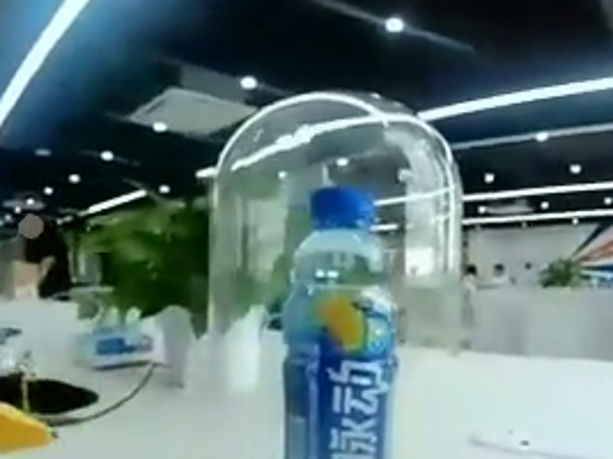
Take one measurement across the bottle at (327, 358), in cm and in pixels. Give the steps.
Physical size ≈ 6.4 cm
Edge pixels: (285, 358), (396, 358)
Apparent size = 396 - 285 = 111 px
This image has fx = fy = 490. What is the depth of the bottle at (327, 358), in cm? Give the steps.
Depth = focal length × physical size / apparent size = 490 × 6.4 / 111 = 28.3 cm
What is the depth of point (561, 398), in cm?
60.5
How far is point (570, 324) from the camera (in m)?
1.012
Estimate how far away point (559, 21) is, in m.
2.738
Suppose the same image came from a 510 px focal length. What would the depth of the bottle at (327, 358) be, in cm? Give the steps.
Depth = focal length × physical size / apparent size = 510 × 6.4 / 111 = 29.4 cm
